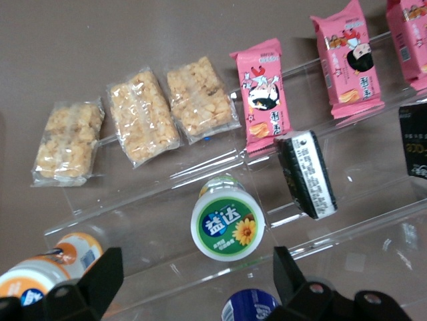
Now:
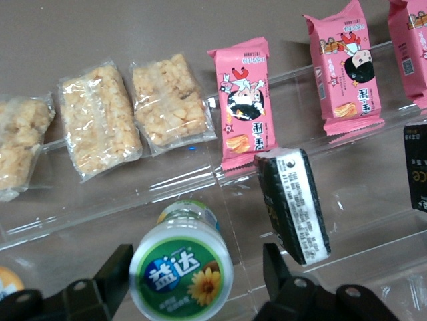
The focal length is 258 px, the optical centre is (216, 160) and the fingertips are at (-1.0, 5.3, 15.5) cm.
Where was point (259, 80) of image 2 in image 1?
[275, 76]
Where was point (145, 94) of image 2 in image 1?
[179, 93]
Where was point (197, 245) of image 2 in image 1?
[238, 202]
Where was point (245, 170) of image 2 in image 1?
[266, 151]
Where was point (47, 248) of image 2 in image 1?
[114, 220]
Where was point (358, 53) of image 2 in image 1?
[358, 47]
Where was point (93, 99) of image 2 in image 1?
[137, 100]
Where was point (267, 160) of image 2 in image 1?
[284, 141]
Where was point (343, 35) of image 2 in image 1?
[344, 31]
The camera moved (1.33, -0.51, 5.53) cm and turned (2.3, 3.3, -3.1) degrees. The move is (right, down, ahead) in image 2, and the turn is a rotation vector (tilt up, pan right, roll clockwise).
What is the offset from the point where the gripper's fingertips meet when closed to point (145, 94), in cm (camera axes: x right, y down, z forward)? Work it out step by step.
Same point in image 1: (179, 93)
Lens distortion: small
Without the rotation = (179, 93) rotated by (-2.3, -3.3, 3.1) degrees = (168, 101)
Disparity in x = 168 - 145 = 23 px
Pixels from centre = 168 - 216 = -48 px
Depth = (focal length × move right - pixels from centre × move ahead) / disparity = (258 × 1.33 - (-48) × 5.53) / 23 = (343.14 - (-265.44)) / 23 = 608.58 / 23 = 26.5 cm
Right of the camera = (x - centre x) × depth / focal length = (145 - 216) × 26.5 / 258 = -7.3 cm
Down from the camera = (y - centre y) × depth / focal length = (94 - 160) × 26.5 / 258 = -6.8 cm
Offset = (right, down, depth) - fingertips = (-7.3, -6.8, 26.5) - (-1.0, 5.3, 15.5) = (-6.3, -12.1, 11.0) cm
Between the fingers? no
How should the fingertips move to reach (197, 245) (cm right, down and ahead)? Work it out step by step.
Same point in image 1: (238, 202)
Lens distortion: small
Without the rotation = (238, 202) rotated by (-2.3, -3.3, 3.1) degrees = (221, 213)
Disparity in y = 213 - 245 = -32 px
Pixels from centre = 213 - 160 = 53 px
Depth = (focal length × move down - pixels from centre × move ahead) / disparity = (258 × (-0.51) - 53 × 5.53) / (-32) = (-131.58 - 293.09) / (-32) = -424.67 / (-32) = 13.3 cm
Right of the camera = (x - centre x) × depth / focal length = (197 - 216) × 13.3 / 258 = -1.0 cm
Down from the camera = (y - centre y) × depth / focal length = (245 - 160) × 13.3 / 258 = 4.4 cm
Offset = (right, down, depth) - fingertips = (-1.0, 4.4, 13.3) - (-1.0, 5.3, 15.5) = (0.0, -0.9, -2.2) cm
Between the fingers? maybe
